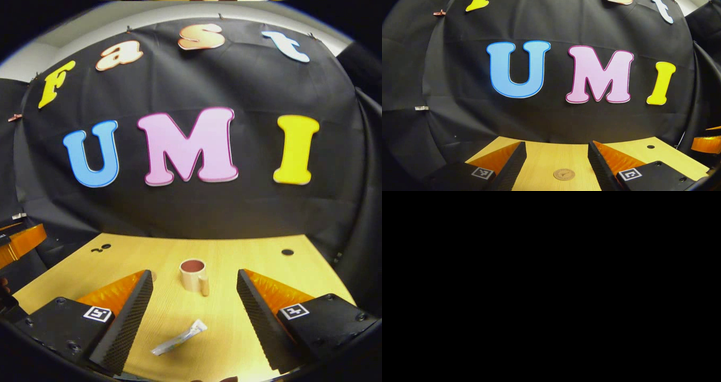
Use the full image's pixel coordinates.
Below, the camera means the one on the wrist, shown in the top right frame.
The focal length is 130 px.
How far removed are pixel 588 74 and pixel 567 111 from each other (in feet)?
0.742

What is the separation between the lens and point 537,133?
2.337 feet

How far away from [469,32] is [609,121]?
994 mm

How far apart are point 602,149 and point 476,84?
27.67 inches

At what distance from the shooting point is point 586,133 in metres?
0.667

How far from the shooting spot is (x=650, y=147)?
21.79 inches

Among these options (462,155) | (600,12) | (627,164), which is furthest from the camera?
(462,155)

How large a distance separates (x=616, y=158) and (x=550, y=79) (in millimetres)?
525

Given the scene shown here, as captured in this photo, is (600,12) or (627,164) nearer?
(627,164)

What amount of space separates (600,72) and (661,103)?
476 millimetres

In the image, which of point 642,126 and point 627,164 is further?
point 642,126

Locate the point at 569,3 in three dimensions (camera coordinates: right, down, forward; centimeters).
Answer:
(8.4, -54.2, 49.9)

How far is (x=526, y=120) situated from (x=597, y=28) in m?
0.661

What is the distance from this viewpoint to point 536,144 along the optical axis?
2.332 feet

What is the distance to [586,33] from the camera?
1.769 ft

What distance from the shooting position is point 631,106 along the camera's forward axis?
0.603 meters

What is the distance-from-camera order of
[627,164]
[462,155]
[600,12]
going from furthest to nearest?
[462,155] > [600,12] > [627,164]

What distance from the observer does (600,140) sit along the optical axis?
67.7 cm

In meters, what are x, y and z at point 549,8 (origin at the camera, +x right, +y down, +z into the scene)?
(-0.017, -0.499, 0.515)

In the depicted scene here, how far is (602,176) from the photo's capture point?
0.282 feet

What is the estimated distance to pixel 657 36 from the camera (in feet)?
1.538

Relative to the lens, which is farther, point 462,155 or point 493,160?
point 462,155

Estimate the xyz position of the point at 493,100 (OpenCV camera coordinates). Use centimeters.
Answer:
(-31.2, 3.9, 64.8)
